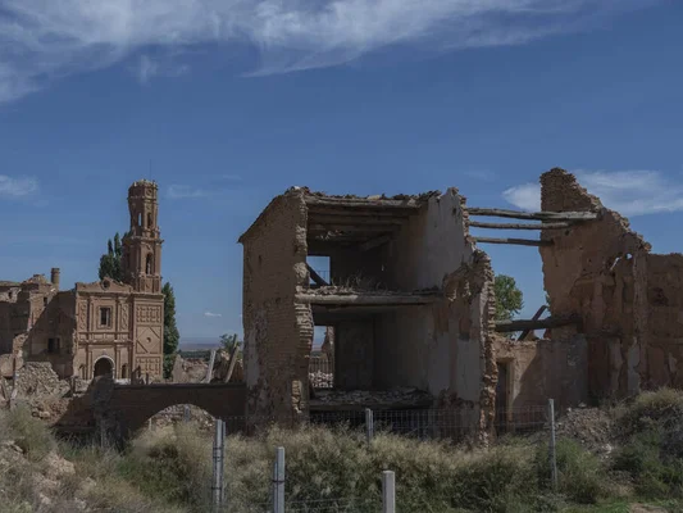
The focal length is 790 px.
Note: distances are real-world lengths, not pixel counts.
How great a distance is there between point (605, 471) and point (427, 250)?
7.20 meters

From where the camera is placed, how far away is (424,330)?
19546 mm

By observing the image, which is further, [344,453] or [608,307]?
[608,307]

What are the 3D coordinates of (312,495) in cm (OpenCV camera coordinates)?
(-46, 373, 1233)

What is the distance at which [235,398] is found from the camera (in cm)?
2346

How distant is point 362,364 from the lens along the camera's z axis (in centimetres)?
2282

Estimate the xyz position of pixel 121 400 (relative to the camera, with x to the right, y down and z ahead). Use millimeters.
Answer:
(-6375, 4170, 22789)

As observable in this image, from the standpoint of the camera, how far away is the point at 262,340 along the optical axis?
2093cm

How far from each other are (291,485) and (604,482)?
527 cm

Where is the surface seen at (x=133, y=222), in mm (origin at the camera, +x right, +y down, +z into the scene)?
(-15265, -2496, 57951)

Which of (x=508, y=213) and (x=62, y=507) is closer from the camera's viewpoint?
(x=62, y=507)

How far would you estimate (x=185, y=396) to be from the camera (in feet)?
75.5

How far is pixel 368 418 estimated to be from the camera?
13359mm

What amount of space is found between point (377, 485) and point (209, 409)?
11410 millimetres

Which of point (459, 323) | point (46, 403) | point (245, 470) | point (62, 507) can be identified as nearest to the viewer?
point (62, 507)

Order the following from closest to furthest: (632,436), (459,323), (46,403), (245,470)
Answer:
(245,470), (632,436), (459,323), (46,403)

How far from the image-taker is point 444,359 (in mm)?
18425

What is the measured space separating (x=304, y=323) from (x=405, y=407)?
3.42 metres

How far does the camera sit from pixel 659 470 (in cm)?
1372

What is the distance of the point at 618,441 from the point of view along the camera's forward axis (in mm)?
15380

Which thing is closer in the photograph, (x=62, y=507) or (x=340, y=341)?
(x=62, y=507)

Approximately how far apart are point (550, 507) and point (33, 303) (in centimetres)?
4400

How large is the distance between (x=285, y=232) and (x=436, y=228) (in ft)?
11.9
